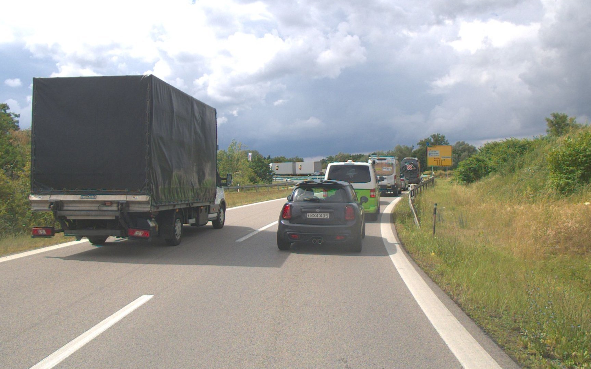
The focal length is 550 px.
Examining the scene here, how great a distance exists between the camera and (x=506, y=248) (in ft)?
41.9

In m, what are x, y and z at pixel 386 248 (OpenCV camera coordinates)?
(1.92, 1.29, 11.75)

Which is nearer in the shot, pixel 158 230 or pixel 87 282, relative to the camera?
pixel 87 282

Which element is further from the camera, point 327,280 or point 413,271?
point 413,271

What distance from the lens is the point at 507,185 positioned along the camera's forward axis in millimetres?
28628

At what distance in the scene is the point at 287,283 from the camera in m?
8.03

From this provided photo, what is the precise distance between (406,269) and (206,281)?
3.36m

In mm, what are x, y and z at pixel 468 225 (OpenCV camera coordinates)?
(5376, 1204, 17203)

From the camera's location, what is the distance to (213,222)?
50.9ft

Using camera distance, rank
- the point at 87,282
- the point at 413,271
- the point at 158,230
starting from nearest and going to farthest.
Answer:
the point at 87,282 → the point at 413,271 → the point at 158,230

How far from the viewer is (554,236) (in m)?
12.2

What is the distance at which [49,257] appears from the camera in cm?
1038

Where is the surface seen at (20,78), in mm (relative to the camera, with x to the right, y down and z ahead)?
(-4952, -1819, 9928)

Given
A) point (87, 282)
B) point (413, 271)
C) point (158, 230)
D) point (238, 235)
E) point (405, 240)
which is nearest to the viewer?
point (87, 282)

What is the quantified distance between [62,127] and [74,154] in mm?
551

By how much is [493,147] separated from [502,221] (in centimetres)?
4993

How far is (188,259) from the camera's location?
33.4 feet

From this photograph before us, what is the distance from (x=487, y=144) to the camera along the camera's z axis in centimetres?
7265

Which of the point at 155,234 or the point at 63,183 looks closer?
the point at 63,183

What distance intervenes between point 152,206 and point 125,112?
1.65 metres

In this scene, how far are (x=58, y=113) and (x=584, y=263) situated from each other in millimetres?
9564

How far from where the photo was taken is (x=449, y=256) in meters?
10.3

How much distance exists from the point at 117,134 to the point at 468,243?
7.75 m
